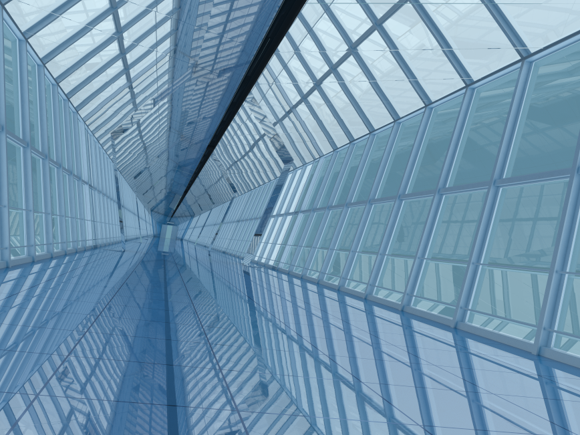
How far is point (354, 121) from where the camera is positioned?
15.2 m

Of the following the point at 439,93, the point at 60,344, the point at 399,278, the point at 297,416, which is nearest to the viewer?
the point at 297,416

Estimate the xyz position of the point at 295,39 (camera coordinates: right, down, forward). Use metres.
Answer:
(0.08, -2.42, 7.60)

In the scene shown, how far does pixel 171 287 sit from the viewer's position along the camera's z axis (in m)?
10.00

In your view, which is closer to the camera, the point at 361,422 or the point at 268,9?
the point at 361,422

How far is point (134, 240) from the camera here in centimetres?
4091

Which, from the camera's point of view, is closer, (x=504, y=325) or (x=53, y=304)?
(x=53, y=304)

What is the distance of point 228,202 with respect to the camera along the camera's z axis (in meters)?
58.7

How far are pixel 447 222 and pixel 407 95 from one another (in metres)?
23.3

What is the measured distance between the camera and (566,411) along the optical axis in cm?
448

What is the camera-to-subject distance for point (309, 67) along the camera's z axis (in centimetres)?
920

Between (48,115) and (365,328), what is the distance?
23.8 meters

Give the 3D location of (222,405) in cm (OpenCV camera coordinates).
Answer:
(-36, 95, 344)

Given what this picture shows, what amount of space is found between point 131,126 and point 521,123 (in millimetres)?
30865

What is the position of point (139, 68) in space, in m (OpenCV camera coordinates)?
(-3.09, -2.96, 11.26)

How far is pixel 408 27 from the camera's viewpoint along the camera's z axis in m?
7.49

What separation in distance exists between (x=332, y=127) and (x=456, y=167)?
22461mm

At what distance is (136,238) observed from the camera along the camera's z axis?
134 feet

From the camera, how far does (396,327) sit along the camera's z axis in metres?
8.42

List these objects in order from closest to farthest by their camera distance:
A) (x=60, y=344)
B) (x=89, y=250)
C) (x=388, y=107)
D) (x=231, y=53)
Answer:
(x=60, y=344), (x=231, y=53), (x=388, y=107), (x=89, y=250)

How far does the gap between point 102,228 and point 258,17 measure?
16.9 m

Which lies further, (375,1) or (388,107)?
(388,107)

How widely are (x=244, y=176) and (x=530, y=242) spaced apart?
20.0 metres
